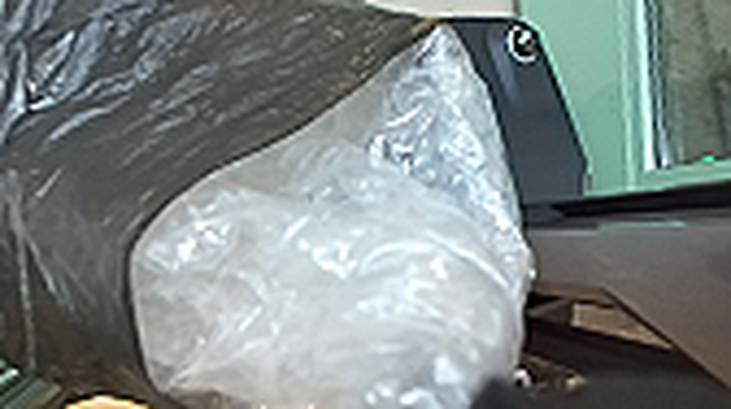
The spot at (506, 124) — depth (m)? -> Approximately 0.56 meters.
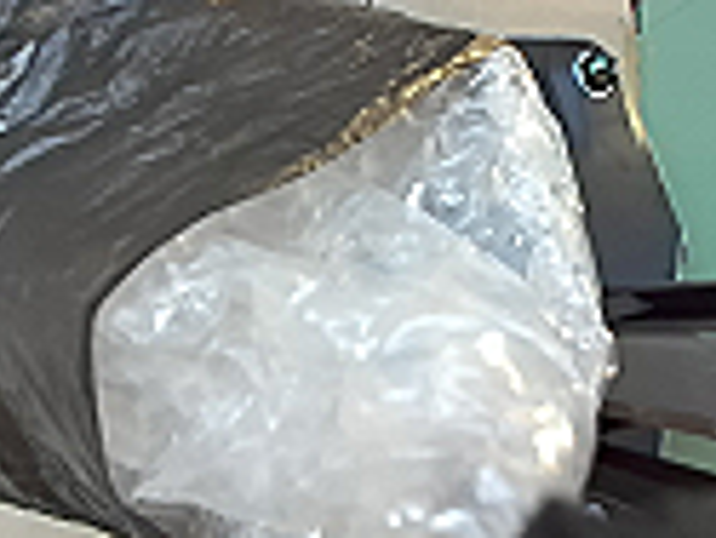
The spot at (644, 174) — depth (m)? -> Approximately 0.59 meters.
